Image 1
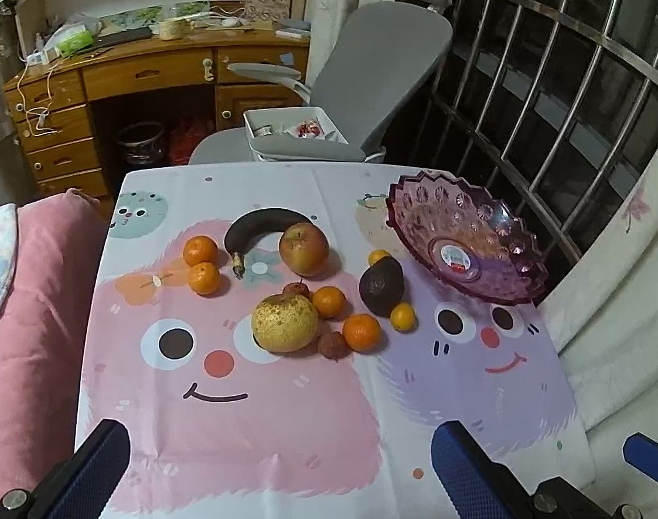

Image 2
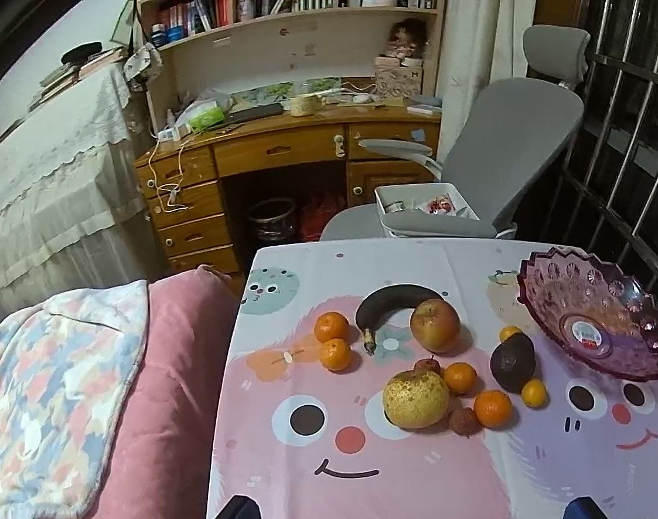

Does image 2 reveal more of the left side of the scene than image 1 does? yes
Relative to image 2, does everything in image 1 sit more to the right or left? left
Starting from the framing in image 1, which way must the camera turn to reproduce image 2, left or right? left
